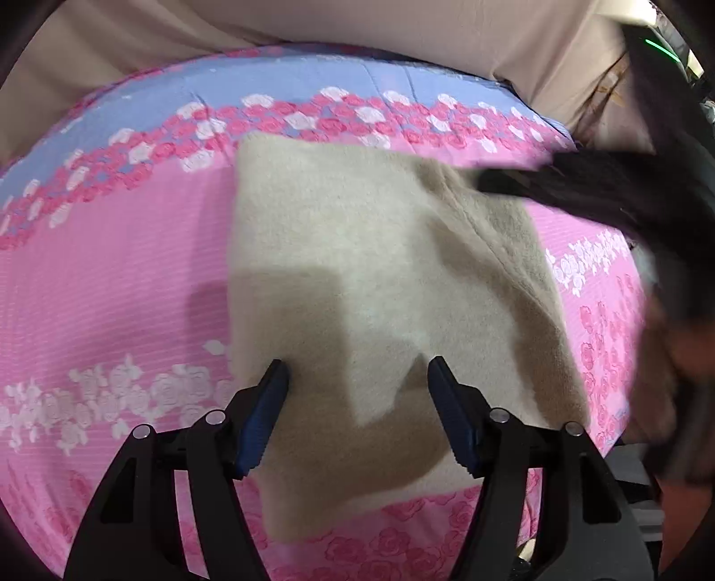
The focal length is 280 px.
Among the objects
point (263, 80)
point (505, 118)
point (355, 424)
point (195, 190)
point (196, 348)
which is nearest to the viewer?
point (355, 424)

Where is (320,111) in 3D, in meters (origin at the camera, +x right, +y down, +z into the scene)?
(-0.044, -0.219, 0.275)

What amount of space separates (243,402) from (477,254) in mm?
158

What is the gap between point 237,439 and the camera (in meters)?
0.07

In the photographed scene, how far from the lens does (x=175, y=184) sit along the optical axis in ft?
0.67

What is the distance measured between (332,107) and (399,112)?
93mm

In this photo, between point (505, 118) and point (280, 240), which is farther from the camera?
point (505, 118)

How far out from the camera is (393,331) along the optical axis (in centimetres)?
13.6

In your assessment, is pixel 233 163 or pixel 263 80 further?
pixel 263 80

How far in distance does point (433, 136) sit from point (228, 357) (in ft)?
1.11

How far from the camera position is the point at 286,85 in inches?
11.26

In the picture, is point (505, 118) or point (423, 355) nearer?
point (423, 355)

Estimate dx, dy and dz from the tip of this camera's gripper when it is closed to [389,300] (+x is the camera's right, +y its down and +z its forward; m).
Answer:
(0.017, -0.032, 0.011)

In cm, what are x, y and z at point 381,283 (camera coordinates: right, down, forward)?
(1.3, -0.6, 14.4)

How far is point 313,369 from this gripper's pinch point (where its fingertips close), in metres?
0.02

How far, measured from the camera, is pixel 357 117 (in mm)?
283

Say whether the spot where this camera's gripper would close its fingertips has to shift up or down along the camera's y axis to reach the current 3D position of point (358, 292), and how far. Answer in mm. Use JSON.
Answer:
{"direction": "up", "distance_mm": 36}

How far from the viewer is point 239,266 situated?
0.442 ft

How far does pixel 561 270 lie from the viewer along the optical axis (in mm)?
265

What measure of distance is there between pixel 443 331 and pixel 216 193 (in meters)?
0.21

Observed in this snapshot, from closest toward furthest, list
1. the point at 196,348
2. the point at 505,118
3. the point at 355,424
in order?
the point at 355,424
the point at 196,348
the point at 505,118

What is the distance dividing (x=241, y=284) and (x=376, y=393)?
0.281 ft

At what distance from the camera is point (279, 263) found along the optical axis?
0.442ft

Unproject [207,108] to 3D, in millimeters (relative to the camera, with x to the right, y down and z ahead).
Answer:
(-187, -231, 247)

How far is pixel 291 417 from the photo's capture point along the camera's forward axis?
4.49 inches

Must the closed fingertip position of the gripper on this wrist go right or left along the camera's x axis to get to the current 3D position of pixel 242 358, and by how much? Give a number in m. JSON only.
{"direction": "left", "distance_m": 0.055}

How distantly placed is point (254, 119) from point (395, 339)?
285 millimetres
